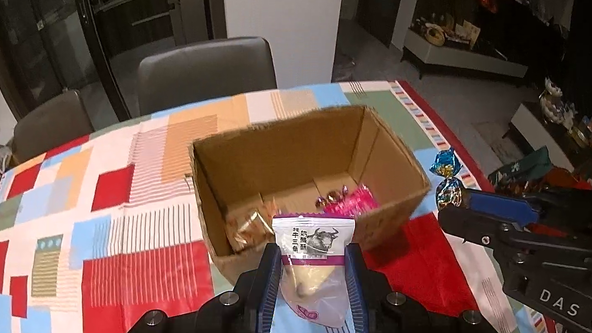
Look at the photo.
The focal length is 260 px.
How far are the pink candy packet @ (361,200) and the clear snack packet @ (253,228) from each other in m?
roughly 0.162 meters

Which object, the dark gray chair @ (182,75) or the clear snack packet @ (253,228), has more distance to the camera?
Looks like the dark gray chair.

